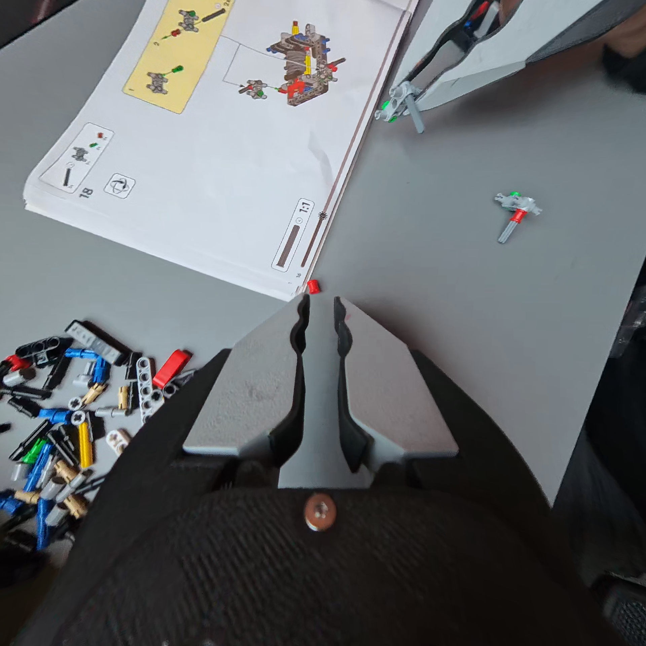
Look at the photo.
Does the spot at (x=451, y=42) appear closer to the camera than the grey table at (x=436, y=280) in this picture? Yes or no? No.
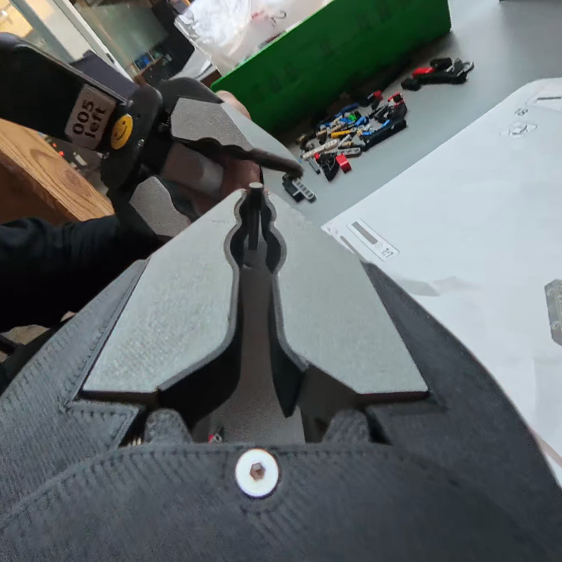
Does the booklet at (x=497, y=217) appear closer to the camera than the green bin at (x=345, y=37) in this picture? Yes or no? Yes.
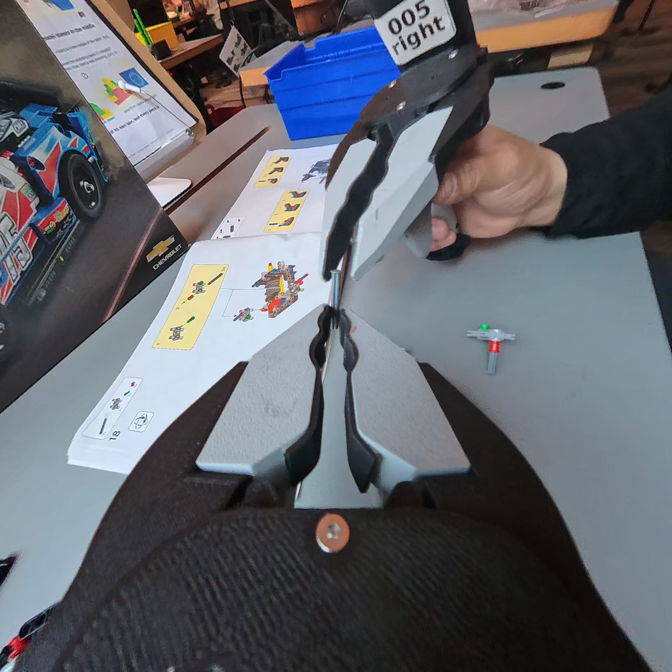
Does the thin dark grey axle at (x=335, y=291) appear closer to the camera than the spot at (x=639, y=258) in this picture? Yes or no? Yes.
